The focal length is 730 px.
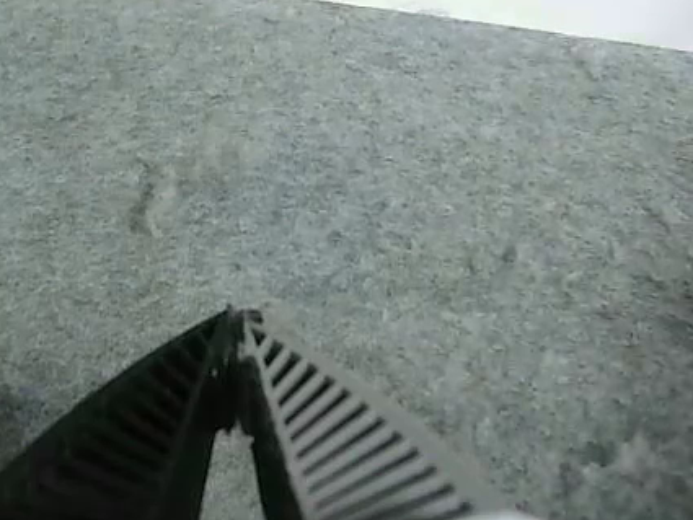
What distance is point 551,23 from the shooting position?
0.44 m

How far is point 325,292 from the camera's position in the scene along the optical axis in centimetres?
27.0

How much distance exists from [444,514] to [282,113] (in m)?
0.28

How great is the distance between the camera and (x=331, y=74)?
14.87 inches

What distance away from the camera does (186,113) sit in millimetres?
337

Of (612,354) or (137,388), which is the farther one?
(612,354)

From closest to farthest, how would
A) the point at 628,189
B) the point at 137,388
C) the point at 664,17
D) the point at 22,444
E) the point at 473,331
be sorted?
the point at 137,388 → the point at 22,444 → the point at 473,331 → the point at 628,189 → the point at 664,17

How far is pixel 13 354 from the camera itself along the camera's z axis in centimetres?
23.0

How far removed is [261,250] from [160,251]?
1.51 inches

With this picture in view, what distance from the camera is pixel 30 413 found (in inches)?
8.56

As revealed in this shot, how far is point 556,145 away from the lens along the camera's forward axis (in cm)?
35.9

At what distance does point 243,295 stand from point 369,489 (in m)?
0.18

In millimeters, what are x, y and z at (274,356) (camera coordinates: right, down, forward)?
(-12, 16, 120)

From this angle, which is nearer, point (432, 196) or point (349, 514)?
point (349, 514)

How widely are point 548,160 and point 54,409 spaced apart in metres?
0.24

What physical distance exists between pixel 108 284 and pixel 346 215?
99 millimetres

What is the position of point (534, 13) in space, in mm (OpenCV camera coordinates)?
(110, -145, 437)

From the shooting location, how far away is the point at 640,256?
0.31m

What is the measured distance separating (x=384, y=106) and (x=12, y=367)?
8.45 inches

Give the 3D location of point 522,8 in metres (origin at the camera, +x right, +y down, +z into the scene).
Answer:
(0.103, -0.148, 0.436)

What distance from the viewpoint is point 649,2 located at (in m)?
0.43

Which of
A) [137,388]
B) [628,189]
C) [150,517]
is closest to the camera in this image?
[150,517]
